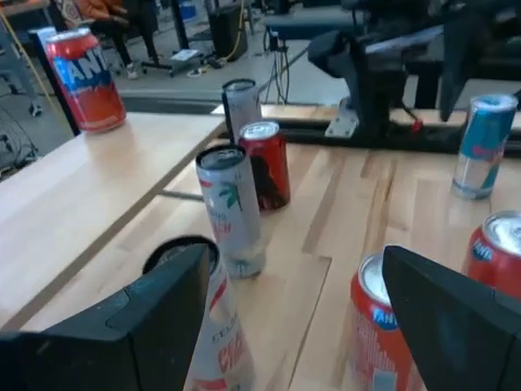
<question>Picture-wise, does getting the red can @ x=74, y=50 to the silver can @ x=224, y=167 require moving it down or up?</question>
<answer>down</answer>
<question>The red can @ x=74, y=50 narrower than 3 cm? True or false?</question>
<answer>false</answer>
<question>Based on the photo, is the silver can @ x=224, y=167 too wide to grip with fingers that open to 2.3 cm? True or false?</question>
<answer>true</answer>
